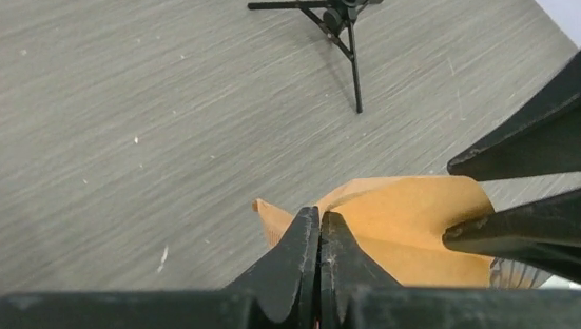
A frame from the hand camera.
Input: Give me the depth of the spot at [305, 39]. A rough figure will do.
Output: I'd estimate 56 centimeters.
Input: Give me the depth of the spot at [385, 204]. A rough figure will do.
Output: I'd estimate 16 centimeters.
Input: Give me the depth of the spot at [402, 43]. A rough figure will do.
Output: I'd estimate 60 centimeters.
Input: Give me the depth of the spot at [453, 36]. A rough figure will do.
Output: I'd estimate 63 centimeters.
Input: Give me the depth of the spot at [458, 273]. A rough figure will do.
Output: I'd estimate 18 centimeters.
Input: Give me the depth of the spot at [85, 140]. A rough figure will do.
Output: I'd estimate 46 centimeters.
